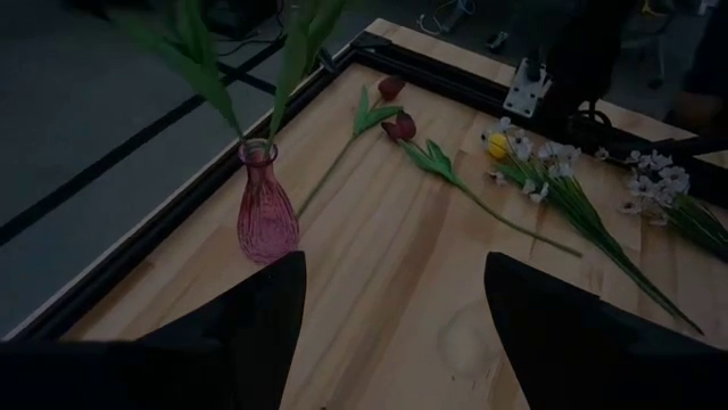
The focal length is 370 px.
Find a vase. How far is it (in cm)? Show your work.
Pixel: (264, 216)
Edge pixels: (241, 202), (290, 202)
Size in the image = 290 - 241 = 49 px
True size ~ 5.0 cm
Distance = focal length * true size / size in the image = 370 * 5.0 / 49 = 37.8 cm
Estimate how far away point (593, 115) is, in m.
0.635
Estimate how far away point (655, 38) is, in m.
2.974
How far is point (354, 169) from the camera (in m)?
0.529
